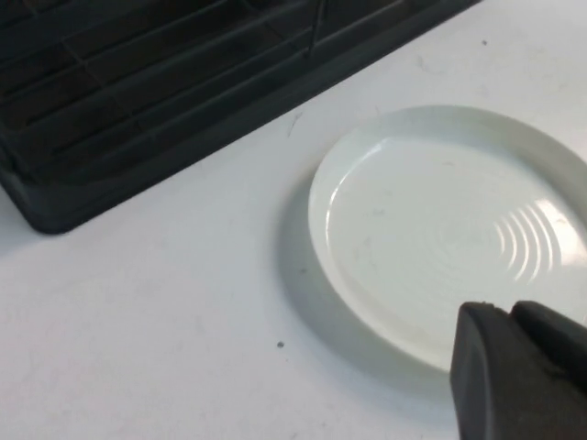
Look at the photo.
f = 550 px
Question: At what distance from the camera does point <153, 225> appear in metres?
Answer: 0.353

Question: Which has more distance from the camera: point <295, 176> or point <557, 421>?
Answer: point <295, 176>

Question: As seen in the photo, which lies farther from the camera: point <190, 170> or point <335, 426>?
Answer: point <190, 170>

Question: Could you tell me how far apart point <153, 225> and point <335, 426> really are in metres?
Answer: 0.165

